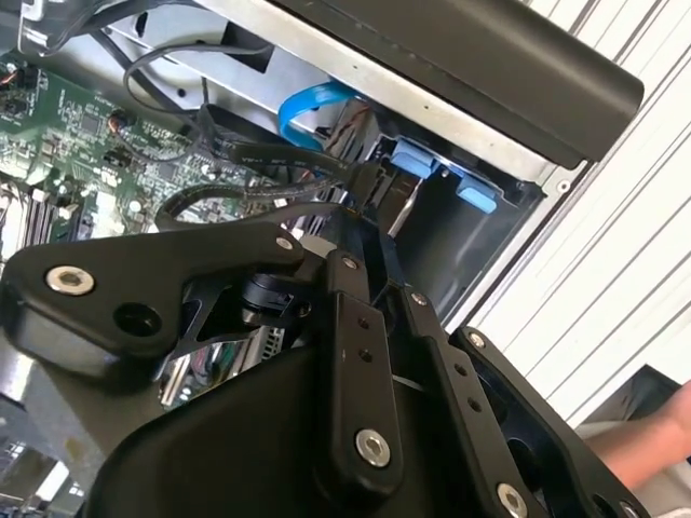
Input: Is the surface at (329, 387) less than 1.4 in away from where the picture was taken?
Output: No
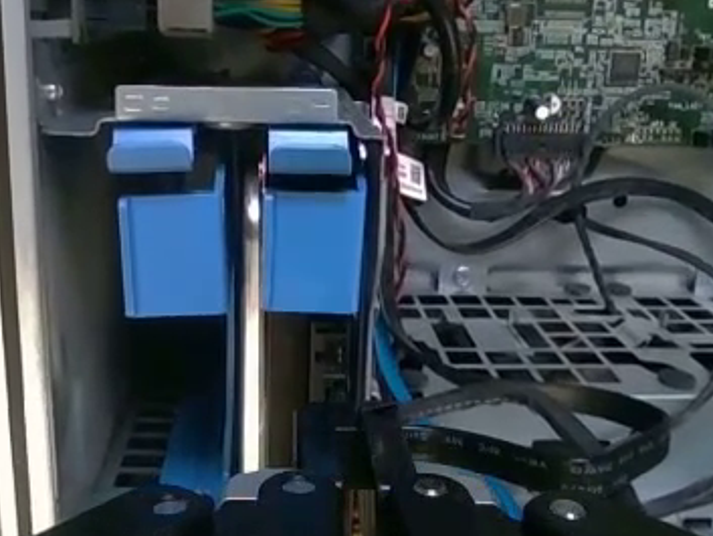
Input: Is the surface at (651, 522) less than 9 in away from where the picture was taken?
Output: Yes
